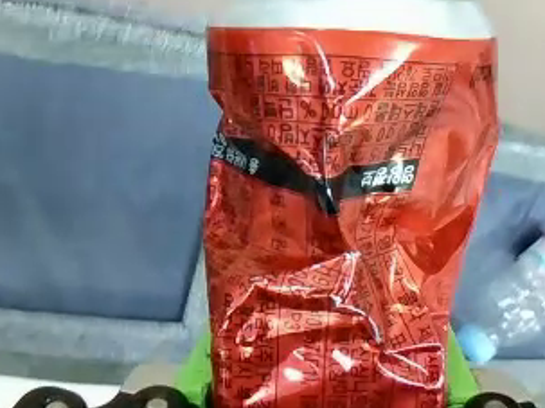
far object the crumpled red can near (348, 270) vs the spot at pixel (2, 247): spot at pixel (2, 247)
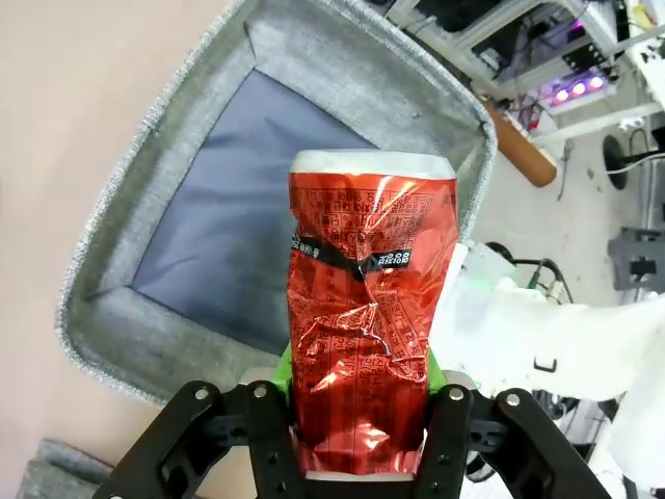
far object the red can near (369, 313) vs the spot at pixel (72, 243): spot at pixel (72, 243)
